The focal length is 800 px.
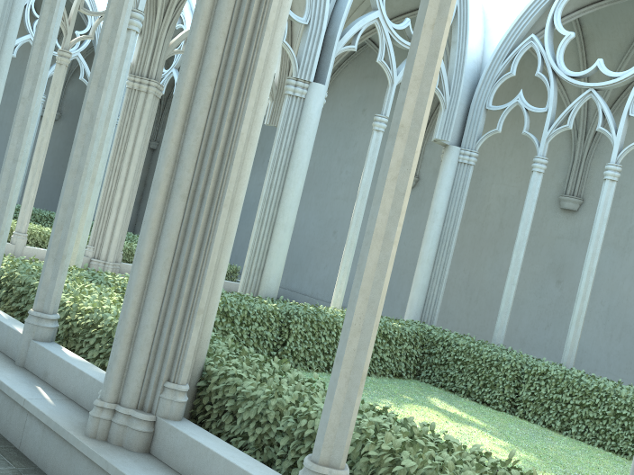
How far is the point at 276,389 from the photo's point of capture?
528 cm

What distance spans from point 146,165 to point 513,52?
18557 millimetres

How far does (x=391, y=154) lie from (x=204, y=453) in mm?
2002

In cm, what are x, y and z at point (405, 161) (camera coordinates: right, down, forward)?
(43, -37, 390)

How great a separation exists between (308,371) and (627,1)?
31.7 feet

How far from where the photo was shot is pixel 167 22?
48.7 ft

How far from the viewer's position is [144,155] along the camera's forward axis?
1523 centimetres

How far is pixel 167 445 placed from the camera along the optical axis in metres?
4.77

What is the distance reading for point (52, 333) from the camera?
6.34 meters

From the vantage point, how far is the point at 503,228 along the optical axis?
18301mm

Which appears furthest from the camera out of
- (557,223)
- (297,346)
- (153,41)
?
(557,223)

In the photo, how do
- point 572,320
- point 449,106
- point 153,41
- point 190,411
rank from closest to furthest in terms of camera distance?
point 190,411
point 572,320
point 449,106
point 153,41

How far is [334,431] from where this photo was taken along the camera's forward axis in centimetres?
390

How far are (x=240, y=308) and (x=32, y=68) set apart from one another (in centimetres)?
411

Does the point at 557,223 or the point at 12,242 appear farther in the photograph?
the point at 557,223

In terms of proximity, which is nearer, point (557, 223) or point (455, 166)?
point (455, 166)

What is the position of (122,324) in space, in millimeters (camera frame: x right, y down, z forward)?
(-1207, 538, 4952)

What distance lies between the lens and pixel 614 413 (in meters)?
10.5

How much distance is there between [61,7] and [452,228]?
8.50 meters

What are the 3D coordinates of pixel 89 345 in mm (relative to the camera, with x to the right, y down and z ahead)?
(-1830, 873, 6438)

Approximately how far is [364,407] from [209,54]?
7.88ft

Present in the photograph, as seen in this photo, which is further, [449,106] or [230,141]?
[449,106]

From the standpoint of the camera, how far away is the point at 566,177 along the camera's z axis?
17406mm
